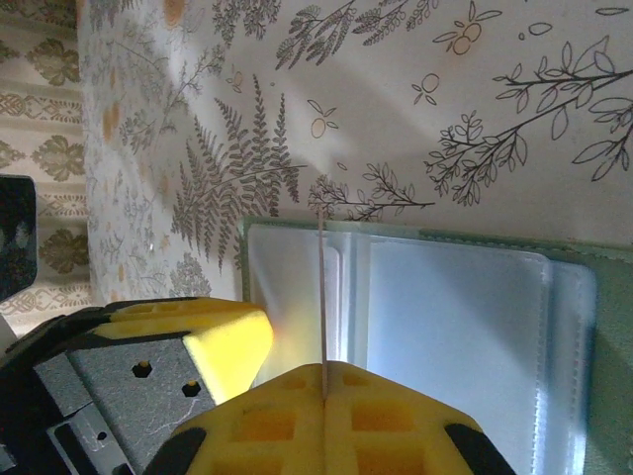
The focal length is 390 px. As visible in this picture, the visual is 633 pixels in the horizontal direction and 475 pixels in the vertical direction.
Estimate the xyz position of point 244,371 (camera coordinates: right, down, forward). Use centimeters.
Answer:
(-2.9, 5.2, 14.8)

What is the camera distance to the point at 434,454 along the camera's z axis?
57 mm

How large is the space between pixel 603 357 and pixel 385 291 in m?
0.063

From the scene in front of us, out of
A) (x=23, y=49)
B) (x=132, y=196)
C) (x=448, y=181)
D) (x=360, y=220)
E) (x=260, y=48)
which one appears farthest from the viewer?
(x=23, y=49)

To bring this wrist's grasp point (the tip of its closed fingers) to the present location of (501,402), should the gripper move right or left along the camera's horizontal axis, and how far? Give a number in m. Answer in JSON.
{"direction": "right", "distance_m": 0.048}

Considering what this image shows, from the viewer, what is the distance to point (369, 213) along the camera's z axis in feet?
0.447

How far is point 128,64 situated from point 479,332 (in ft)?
1.232

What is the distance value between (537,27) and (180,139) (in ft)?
0.744

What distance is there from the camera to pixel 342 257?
0.147m

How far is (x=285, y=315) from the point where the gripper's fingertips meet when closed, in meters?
0.088

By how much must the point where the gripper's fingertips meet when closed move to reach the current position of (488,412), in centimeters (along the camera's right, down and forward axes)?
(4.5, 1.2, 1.2)

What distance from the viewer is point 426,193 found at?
0.118 meters

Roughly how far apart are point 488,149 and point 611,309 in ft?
0.156

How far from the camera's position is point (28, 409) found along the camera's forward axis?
0.119m

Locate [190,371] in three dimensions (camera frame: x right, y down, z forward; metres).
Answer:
(-0.044, 0.046, 0.131)

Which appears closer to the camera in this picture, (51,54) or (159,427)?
(159,427)

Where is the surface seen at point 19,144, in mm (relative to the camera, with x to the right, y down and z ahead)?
(-429, -132, 545)

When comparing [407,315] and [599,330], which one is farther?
[407,315]

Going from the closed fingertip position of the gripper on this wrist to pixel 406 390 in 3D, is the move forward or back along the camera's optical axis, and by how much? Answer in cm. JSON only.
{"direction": "back", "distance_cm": 1.8}

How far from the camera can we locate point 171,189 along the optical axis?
0.924 feet

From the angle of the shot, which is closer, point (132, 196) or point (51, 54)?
point (132, 196)

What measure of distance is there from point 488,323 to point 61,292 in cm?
65.4

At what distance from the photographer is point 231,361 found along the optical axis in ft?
0.465

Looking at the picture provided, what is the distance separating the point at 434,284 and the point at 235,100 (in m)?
0.146

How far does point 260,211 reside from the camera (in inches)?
7.50

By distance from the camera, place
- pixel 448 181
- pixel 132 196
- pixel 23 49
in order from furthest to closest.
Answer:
pixel 23 49 > pixel 132 196 > pixel 448 181

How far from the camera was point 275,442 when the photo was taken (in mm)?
60
